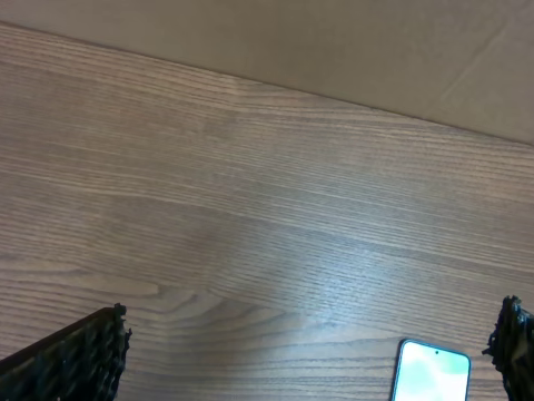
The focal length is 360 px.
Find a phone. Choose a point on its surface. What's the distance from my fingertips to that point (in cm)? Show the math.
Where the fingertips would meet: at (295, 329), depth ≈ 9.5 cm
Phone: at (433, 367), depth ≈ 37.1 cm
Forward = object depth - fingertip depth = 37.1 - 9.5 = 27.6 cm
Right of the fingertips ≈ 14.0 cm
Down from the fingertips ≈ 13.7 cm
Total distance = √(forward² + right² + down²) = √(27.6² + 14.0² + 13.7²) = 33.8 cm
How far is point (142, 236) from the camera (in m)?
0.38
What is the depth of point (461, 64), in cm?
35.0
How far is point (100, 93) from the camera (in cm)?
41.7
